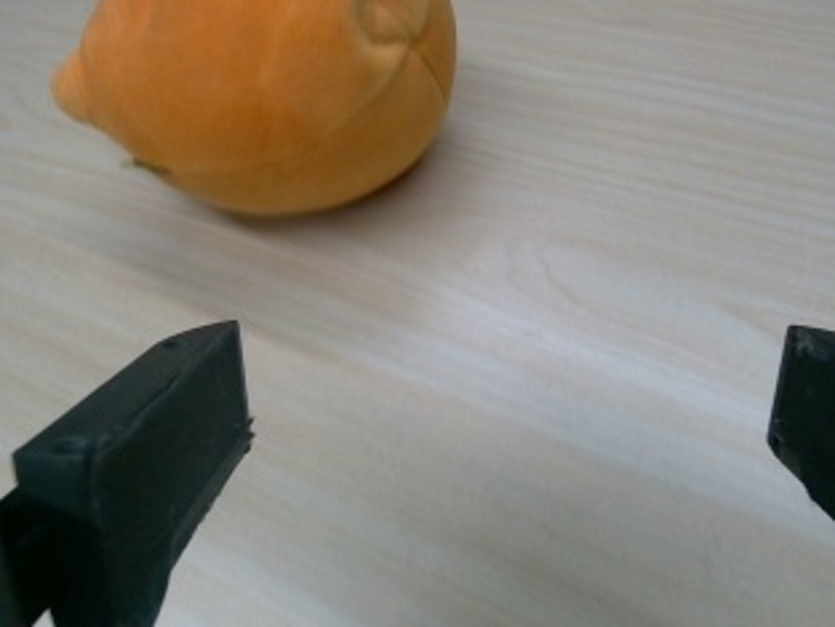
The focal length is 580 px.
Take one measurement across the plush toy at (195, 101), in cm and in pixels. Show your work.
Real span ~ 14.2 cm
Edge pixels: (57, 101), (449, 101)
Span in the image = 449 - 57 = 392 px
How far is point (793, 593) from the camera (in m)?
0.159
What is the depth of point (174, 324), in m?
0.225
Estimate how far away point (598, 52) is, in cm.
29.0
